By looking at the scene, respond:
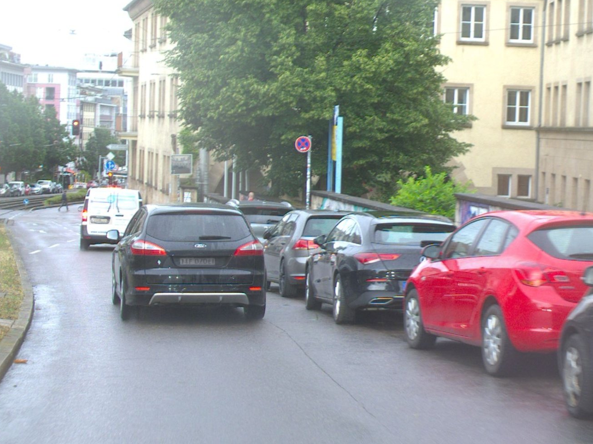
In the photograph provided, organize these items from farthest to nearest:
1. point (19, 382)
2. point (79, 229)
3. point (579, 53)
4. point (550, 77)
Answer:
point (550, 77) → point (579, 53) → point (79, 229) → point (19, 382)

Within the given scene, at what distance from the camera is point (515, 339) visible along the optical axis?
13.1m

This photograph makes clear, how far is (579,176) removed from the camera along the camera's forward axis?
218 ft

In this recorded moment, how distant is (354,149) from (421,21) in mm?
7543

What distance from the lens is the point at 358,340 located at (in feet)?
56.1

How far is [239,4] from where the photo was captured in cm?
4534

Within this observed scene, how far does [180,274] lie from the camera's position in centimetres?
1828

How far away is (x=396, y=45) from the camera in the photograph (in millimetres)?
46654

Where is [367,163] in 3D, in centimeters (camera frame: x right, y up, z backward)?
(212, 176, -4661)

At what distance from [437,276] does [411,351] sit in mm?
907

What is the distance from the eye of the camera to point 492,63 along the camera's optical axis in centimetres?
7236

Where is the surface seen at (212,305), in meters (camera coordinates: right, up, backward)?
(-1.00, -0.98, -18.38)

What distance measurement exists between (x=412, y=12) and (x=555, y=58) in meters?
26.3

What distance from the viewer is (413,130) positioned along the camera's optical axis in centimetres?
4724

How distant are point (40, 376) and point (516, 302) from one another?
4184 millimetres

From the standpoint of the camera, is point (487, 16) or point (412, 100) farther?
point (487, 16)

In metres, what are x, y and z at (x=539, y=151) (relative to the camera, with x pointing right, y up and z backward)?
(11.45, 3.29, -72.61)

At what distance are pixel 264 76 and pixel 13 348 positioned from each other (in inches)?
1213

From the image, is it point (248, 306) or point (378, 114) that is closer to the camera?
point (248, 306)

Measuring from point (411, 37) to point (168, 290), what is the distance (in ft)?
98.2

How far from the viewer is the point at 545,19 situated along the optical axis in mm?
72431

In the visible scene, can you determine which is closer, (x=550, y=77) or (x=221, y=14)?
(x=221, y=14)

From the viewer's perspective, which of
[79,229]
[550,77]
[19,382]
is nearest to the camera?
[19,382]
